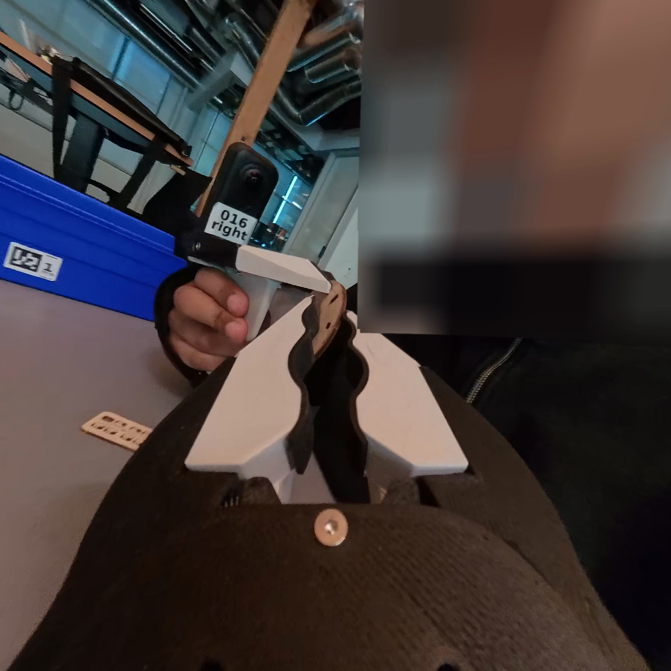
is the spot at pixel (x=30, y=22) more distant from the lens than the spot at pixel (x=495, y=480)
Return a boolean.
true

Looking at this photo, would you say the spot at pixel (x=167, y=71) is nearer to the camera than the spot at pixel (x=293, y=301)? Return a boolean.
false

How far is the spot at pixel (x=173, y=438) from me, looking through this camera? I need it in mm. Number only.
70

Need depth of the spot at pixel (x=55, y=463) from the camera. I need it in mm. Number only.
168

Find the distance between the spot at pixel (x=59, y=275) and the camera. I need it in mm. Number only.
329

